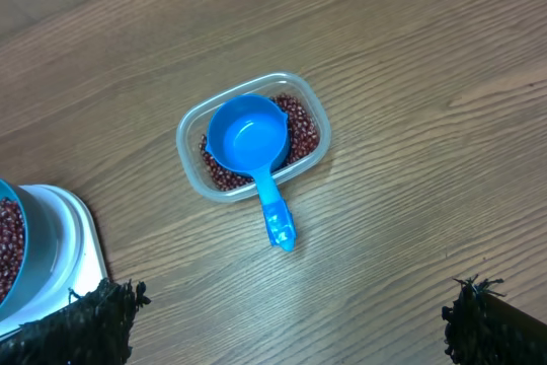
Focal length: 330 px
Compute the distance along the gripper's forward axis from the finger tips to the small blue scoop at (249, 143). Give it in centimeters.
30.3 cm
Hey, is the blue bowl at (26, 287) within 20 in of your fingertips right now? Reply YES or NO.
YES
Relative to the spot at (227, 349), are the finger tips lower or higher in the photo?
Higher
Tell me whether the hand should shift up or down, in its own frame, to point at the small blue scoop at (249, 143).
Down
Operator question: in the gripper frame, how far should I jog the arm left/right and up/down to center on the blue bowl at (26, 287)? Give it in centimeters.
Left: 26.1 cm and down: 15.2 cm
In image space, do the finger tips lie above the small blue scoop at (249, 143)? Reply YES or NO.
NO
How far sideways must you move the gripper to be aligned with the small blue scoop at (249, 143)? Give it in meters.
Left: 0.058 m
